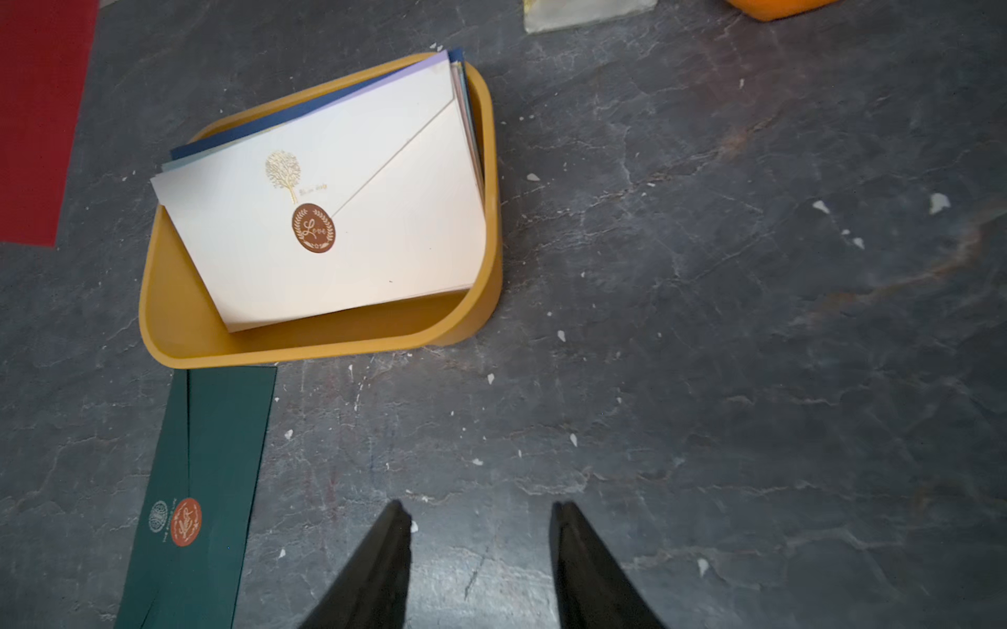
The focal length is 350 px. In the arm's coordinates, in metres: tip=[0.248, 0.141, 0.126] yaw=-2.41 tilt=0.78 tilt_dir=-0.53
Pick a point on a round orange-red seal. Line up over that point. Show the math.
Round orange-red seal: at (186, 518)
Spot straight below the gripper: (545, 464)
Error right in the image ≈ -0.267 m
Error up in the image ≈ -0.046 m
Image right, in the arm's axes = (cos(yaw), sin(yaw)) = (cos(-2.41), sin(-2.41)) = (-0.744, -0.668)
Image up, in the arm's axes = (-sin(yaw), cos(yaw)) = (0.668, -0.744)
Move = error right × image right + error up × image up = -0.267 × (-0.744, -0.668) + (-0.046) × (0.668, -0.744) = (0.168, 0.213) m
New position = tip + move = (0.248, 0.141) + (0.168, 0.213) = (0.416, 0.354) m
Distance to move = √(0.168² + 0.213²) = 0.271 m
Lined up before the move (within 0.02 m)? 0.271 ≥ 0.02, so no
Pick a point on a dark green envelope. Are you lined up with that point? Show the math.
Dark green envelope: at (180, 590)
Spot straight below the gripper: (545, 464)
Error right in the image ≈ -0.264 m
Error up in the image ≈ -0.090 m
Image right, in the arm's axes = (cos(yaw), sin(yaw)) = (cos(-2.41), sin(-2.41)) = (-0.744, -0.668)
Image up, in the arm's axes = (-sin(yaw), cos(yaw)) = (0.668, -0.744)
Move = error right × image right + error up × image up = -0.264 × (-0.744, -0.668) + (-0.090) × (0.668, -0.744) = (0.136, 0.243) m
New position = tip + move = (0.248, 0.141) + (0.136, 0.243) = (0.384, 0.384) m
Distance to move = √(0.136² + 0.243²) = 0.278 m
Lined up (within 0.02 m)? 0.278 ≥ 0.02, so no
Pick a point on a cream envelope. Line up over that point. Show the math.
Cream envelope: at (327, 215)
Spot straight below the gripper: (545, 464)
Error right in the image ≈ -0.116 m
Error up in the image ≈ 0.133 m
Image right, in the arm's axes = (cos(yaw), sin(yaw)) = (cos(-2.41), sin(-2.41)) = (-0.744, -0.668)
Image up, in the arm's axes = (-sin(yaw), cos(yaw)) = (0.668, -0.744)
Move = error right × image right + error up × image up = -0.116 × (-0.744, -0.668) + 0.133 × (0.668, -0.744) = (0.175, -0.021) m
New position = tip + move = (0.248, 0.141) + (0.175, -0.021) = (0.423, 0.120) m
Distance to move = √(0.175² + (-0.021)²) = 0.176 m
Lined up before the move (within 0.02 m)? 0.176 ≥ 0.02, so no
